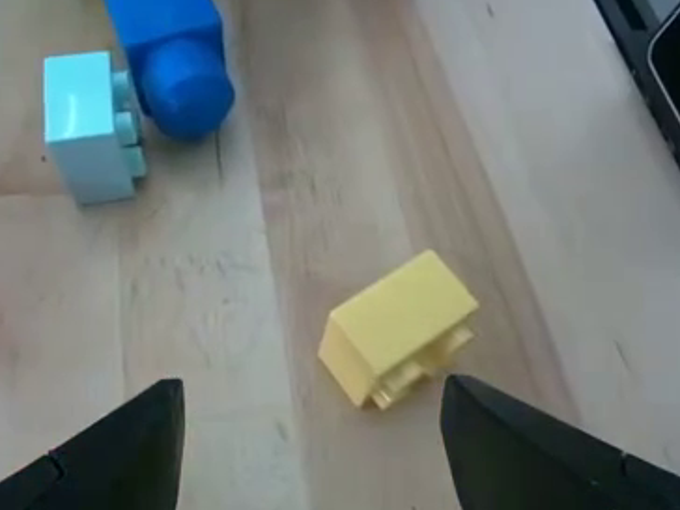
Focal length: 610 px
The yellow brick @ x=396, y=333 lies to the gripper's right.
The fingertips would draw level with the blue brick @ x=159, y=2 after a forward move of 0.110 m.
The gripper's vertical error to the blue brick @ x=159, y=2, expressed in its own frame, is 0.077 m up.
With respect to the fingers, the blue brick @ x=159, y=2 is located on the left.
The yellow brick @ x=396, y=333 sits 0.141 m from the camera.
